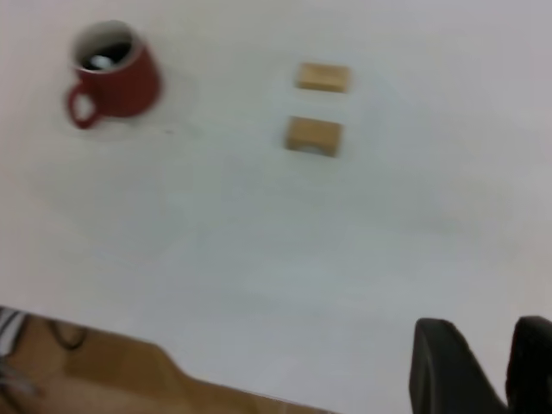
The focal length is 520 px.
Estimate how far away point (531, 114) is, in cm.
62.0
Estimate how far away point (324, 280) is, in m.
0.55
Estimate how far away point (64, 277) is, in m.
0.57
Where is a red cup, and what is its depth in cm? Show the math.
Position in the image: (122, 90)
Opposite edges: (94, 24), (120, 116)
Size in the image = sqrt((120 - 94)^2 + (116 - 24)^2) = 96 px
Actual size: about 10.9 cm
Distance from the camera = focal length * actual size / size in the image = 520 * 10.9 / 96 = 59.0 cm
